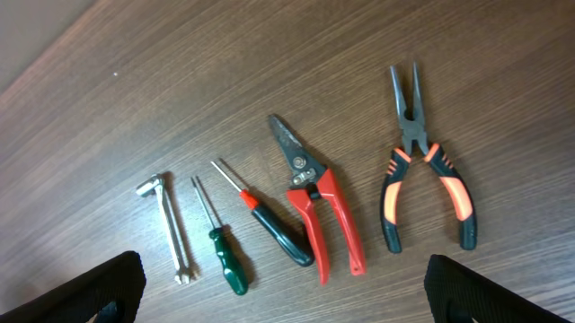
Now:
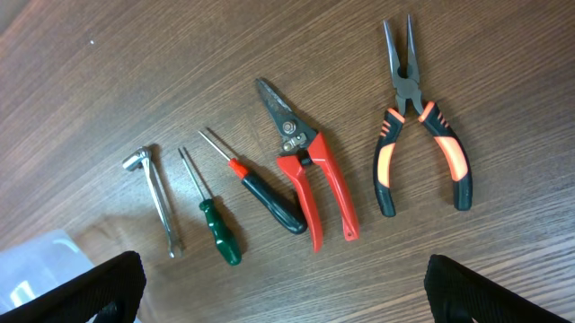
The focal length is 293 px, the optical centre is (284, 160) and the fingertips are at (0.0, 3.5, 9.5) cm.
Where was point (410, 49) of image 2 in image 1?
[415, 94]
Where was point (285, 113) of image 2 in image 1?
[295, 148]
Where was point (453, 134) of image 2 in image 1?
[457, 174]
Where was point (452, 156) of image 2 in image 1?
[457, 196]
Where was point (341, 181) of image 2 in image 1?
[349, 216]
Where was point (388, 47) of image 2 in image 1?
[395, 90]
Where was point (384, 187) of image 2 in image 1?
[390, 223]
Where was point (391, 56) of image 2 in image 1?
[397, 99]
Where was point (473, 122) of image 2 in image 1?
[476, 164]
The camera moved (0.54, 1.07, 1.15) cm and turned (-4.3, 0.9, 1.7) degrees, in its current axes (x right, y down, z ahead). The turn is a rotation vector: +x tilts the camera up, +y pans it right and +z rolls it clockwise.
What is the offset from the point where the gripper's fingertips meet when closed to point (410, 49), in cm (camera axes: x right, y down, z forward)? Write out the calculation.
In image 1: (415, 94)
Lens distortion: small
With the camera's turn undone = (415, 94) rotated by (4.3, -0.9, -1.7) degrees = (410, 67)
Disparity in y = 67 - 49 = 18 px
Pixels from centre = 67 - 160 = -93 px
Depth = (focal length * move down - pixels from centre * move ahead) / disparity = (293 * 1.07 - (-93) * 1.15) / 18 = (313.51 - (-106.95)) / 18 = 420.46 / 18 = 23.4 cm
Right of the camera = (x - centre x) * depth / focal length = (410 - 284) * 23.4 / 293 = 10.1 cm
Down from the camera = (y - centre y) * depth / focal length = (49 - 160) * 23.4 / 293 = -8.9 cm
Offset = (right, down, depth) - fingertips = (10.1, -8.9, 23.4) - (0.0, 3.5, 9.5) = (10.1, -12.4, 13.9) cm
Between the fingers? no
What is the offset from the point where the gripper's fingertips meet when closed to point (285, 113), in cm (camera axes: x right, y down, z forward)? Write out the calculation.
In image 1: (295, 148)
Lens distortion: small
With the camera's turn undone = (295, 148) rotated by (4.3, -0.9, -1.7) degrees = (290, 126)
Disparity in y = 126 - 113 = 13 px
Pixels from centre = 126 - 160 = -34 px
Depth = (focal length * move down - pixels from centre * move ahead) / disparity = (293 * 1.07 - (-34) * 1.15) / 13 = (313.51 - (-39.1)) / 13 = 352.61 / 13 = 27.1 cm
Right of the camera = (x - centre x) * depth / focal length = (285 - 284) * 27.1 / 293 = 0.1 cm
Down from the camera = (y - centre y) * depth / focal length = (113 - 160) * 27.1 / 293 = -4.3 cm
Offset = (right, down, depth) - fingertips = (0.1, -4.3, 27.1) - (0.0, 3.5, 9.5) = (0.1, -7.8, 17.6) cm
Between the fingers? no
